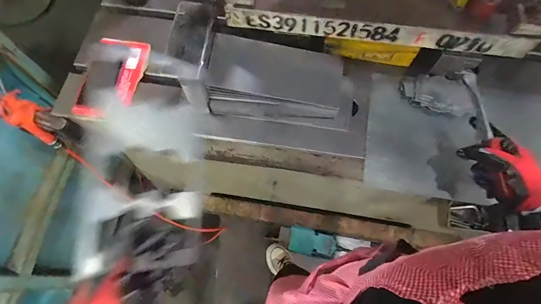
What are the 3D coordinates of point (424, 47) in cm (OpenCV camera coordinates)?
(30.3, -20.6, 62.1)

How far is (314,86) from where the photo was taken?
66.7cm

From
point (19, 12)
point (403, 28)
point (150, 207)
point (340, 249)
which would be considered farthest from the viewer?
point (19, 12)

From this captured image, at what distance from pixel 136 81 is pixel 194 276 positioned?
3.605 feet

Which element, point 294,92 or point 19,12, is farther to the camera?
point 19,12

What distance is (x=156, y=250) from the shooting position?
351mm

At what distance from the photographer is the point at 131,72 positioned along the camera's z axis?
688 millimetres

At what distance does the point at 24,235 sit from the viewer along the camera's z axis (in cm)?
100.2

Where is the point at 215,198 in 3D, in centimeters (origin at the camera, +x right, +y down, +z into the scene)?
(-23.7, 20.2, 133.9)

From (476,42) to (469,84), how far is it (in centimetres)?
10.1

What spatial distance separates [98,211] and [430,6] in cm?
126.1

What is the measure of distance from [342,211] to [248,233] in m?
0.430

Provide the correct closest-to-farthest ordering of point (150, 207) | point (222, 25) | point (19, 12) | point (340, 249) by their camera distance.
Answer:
point (150, 207) < point (222, 25) < point (340, 249) < point (19, 12)

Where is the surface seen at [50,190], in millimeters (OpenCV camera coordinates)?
(-770, 134, 1084)

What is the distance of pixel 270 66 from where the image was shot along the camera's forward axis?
25.63 inches

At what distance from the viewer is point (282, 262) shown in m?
1.294

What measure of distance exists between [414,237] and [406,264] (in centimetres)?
117.3

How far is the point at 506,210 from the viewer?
49.6 centimetres

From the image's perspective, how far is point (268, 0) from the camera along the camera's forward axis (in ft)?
2.036

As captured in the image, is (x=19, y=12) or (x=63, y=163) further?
(x=19, y=12)

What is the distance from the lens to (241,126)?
66.4cm

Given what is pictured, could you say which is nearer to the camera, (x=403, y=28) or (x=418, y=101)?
(x=403, y=28)

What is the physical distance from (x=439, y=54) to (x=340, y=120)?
9.17 inches
